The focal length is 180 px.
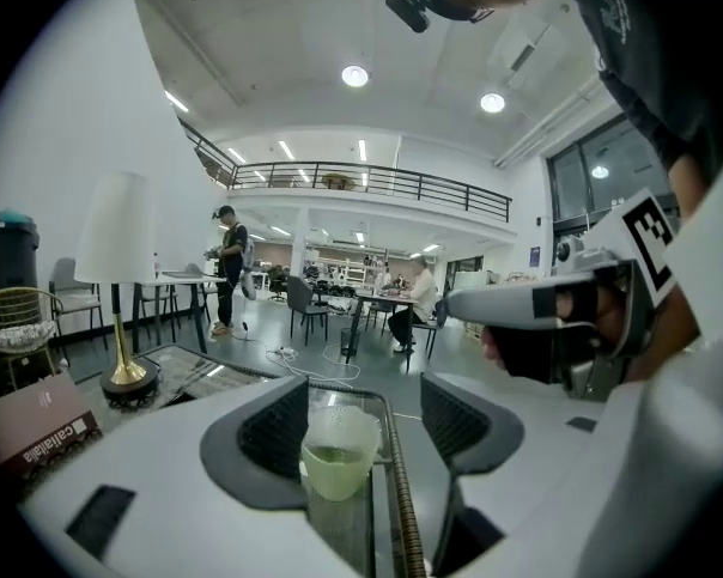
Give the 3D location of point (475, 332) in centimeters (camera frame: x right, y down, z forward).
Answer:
(229.2, 86.6, 322.6)

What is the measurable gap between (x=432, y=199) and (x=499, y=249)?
7.873ft

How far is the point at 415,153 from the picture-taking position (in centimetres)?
404.1

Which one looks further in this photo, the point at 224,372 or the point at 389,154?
the point at 389,154

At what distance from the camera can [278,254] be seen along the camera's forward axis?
7.270 metres

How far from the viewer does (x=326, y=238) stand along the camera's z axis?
14.216 feet

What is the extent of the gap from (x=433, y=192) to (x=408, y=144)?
5.251ft

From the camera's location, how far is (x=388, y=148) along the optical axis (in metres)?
5.126

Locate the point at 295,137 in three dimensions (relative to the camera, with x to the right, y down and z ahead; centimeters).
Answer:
(-220.9, -505.8, 477.5)

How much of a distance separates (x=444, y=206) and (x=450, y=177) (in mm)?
1189

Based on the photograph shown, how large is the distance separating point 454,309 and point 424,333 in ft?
11.358

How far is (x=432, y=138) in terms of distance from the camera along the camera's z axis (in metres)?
3.701

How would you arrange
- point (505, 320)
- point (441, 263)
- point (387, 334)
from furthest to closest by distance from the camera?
point (441, 263)
point (387, 334)
point (505, 320)

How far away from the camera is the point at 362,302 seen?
178.6 centimetres

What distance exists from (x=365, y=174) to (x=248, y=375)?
4947 millimetres

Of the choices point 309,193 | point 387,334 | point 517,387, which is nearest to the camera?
point 517,387

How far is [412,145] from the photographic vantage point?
4.027m

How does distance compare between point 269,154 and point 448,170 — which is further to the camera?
point 269,154

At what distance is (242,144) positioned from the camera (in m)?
4.792

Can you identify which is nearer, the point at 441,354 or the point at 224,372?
the point at 224,372

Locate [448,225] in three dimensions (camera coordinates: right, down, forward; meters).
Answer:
(1.973, -1.451, 3.768)

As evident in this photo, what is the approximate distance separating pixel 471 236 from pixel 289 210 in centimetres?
464.0

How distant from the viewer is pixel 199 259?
7.418 feet
